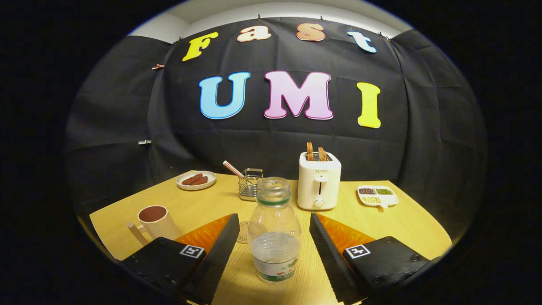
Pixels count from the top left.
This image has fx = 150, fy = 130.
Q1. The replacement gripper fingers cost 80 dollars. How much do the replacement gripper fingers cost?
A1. They cost 80 dollars.

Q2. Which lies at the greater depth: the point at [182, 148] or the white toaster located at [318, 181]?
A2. the point at [182, 148]

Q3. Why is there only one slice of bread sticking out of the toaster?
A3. There are actually two slices.

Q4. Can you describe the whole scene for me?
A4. A tabletop is set with breakfast-style items, including a toaster, a clear glass bottle, a mug, a plate of food and a small divided dish. Behind it hangs a dark backdrop with colourful letters reading "Fast UMI". Two gripper fingers with black-and-white markers reach in from the bottom of the view.

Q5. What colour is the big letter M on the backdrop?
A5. Pink or light purple.

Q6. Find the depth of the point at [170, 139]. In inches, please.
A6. ~37.5 inches

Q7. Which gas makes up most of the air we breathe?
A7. Nitrogen makes up most of the air, at about 78 percent.

